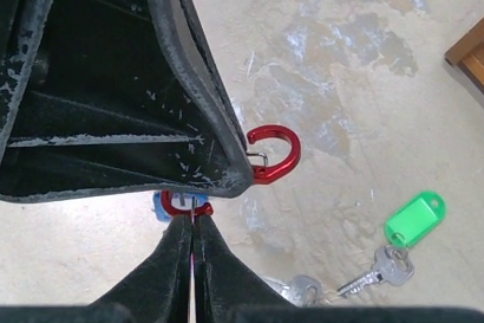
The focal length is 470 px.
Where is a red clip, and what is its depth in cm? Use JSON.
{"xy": [265, 174], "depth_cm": 15.0}
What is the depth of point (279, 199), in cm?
30.8
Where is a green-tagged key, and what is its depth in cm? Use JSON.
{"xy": [422, 214], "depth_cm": 30.5}
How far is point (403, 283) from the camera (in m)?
0.296
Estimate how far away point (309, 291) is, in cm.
29.2
